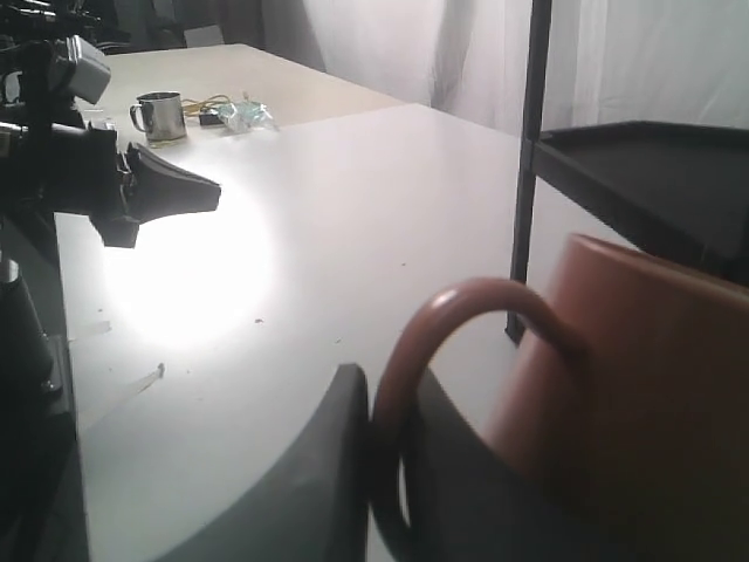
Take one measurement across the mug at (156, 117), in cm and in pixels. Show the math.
True size ~ 10.2 cm
Endpoints: (132, 121), (183, 113)
Apparent size = sqrt((183 - 132)**2 + (121 - 113)**2) = 52 px
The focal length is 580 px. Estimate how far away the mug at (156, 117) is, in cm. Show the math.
Distance = focal length * true size / apparent size = 580 * 10.2 / 52 = 113.8 cm
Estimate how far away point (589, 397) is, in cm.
10.8
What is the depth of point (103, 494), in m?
0.388
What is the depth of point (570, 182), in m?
0.391
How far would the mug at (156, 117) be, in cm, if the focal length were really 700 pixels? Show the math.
Distance = focal length * true size / apparent size = 700 * 10.2 / 52 = 137.3 cm
